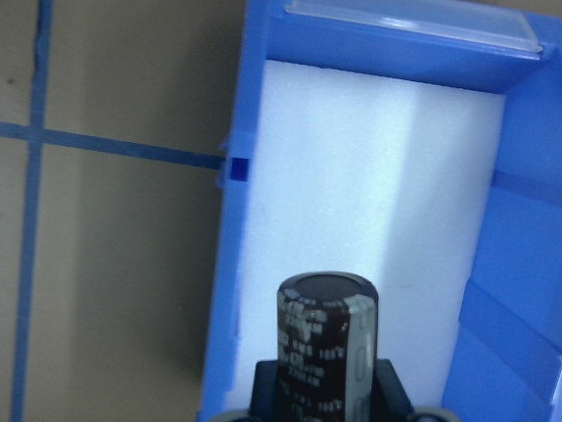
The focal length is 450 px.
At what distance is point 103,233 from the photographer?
33.7 cm

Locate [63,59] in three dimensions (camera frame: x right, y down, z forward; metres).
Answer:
(-0.146, -0.102, 0.309)

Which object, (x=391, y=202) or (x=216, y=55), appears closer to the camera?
(x=216, y=55)

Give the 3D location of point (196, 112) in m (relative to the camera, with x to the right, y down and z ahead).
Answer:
(-0.060, -0.070, 0.323)

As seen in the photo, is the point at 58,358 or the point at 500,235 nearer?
the point at 500,235

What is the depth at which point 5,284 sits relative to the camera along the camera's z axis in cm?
34.0

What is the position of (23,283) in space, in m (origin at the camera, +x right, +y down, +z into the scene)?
(-0.192, 0.054, 0.341)

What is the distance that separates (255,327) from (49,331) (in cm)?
15.8

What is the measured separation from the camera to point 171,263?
0.35m

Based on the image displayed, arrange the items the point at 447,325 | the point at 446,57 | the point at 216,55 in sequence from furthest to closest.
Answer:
the point at 447,325
the point at 216,55
the point at 446,57

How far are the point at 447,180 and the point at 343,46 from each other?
0.13 meters

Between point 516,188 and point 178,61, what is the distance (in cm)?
24.7

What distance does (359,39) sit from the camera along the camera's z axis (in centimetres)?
26.9

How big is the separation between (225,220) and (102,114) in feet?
0.54

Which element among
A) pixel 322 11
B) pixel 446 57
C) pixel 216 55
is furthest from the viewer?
pixel 216 55

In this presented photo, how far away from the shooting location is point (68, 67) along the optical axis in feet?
1.02

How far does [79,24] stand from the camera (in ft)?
1.00

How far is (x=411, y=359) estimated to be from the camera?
1.196 ft

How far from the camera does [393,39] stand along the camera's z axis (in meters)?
0.27

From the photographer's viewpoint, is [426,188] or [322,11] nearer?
[322,11]

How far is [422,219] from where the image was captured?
0.35 metres

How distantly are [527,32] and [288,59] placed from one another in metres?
0.15

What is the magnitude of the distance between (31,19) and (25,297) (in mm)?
198
